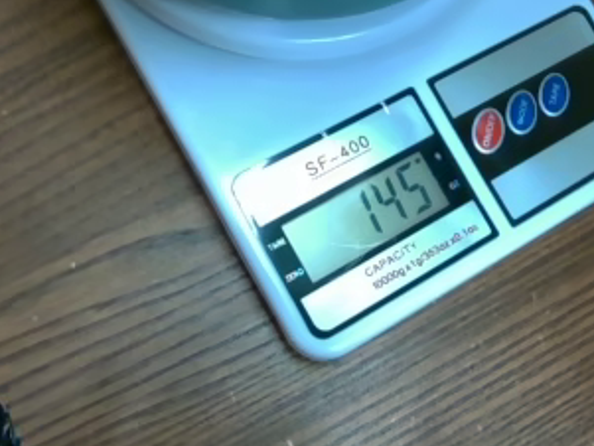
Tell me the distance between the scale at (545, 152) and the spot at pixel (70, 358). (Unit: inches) 6.5
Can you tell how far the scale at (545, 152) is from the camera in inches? 8.3
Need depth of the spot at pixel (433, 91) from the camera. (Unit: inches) 8.2
